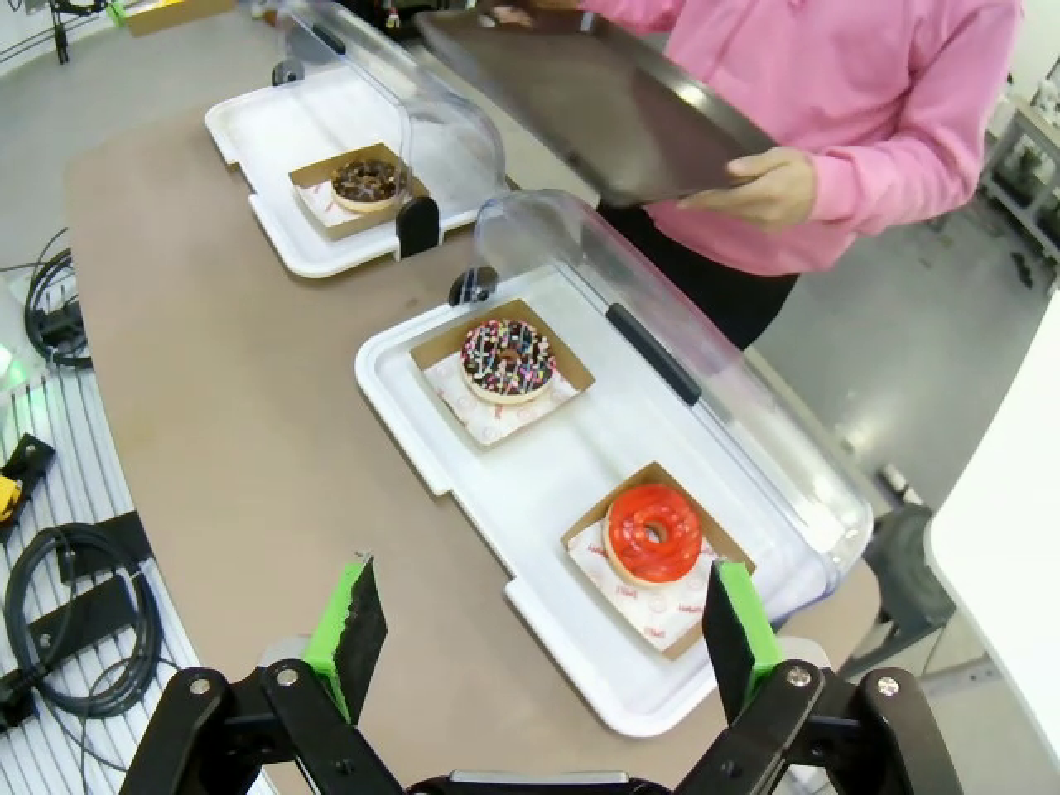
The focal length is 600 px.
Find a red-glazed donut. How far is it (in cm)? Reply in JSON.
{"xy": [646, 512], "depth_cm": 52.3}
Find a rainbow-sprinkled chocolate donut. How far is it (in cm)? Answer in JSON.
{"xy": [505, 356], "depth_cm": 58.8}
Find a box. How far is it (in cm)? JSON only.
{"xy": [653, 472], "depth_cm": 55.6}
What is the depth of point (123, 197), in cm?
67.7
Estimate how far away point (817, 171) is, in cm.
46.4
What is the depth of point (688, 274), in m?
0.861
